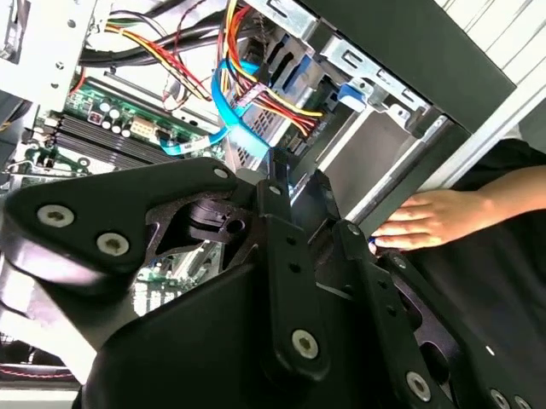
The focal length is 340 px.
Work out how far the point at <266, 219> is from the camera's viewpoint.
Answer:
About 98 mm
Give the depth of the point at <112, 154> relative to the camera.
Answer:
About 336 mm
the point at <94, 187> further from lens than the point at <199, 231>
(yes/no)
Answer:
No
